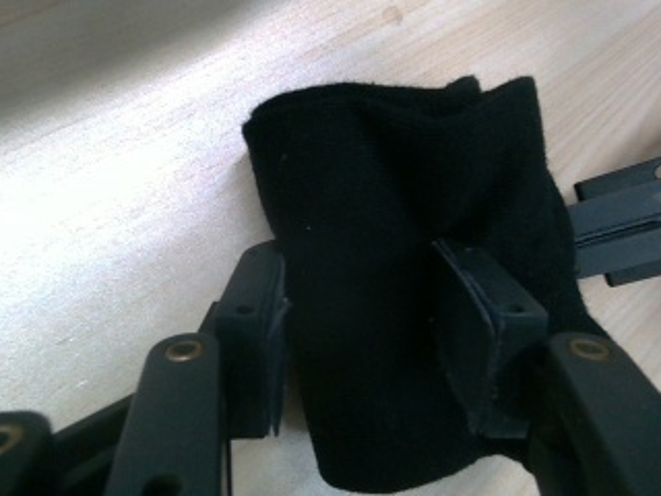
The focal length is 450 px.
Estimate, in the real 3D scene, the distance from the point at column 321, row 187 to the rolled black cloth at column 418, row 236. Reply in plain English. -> Close to 2.3 centimetres.
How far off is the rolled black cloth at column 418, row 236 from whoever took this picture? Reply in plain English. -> Close to 9.3 centimetres.
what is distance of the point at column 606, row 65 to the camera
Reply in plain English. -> The camera is 15.9 centimetres from the point at column 606, row 65.
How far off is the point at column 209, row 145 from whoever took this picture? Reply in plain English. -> Its depth is about 11.1 centimetres.
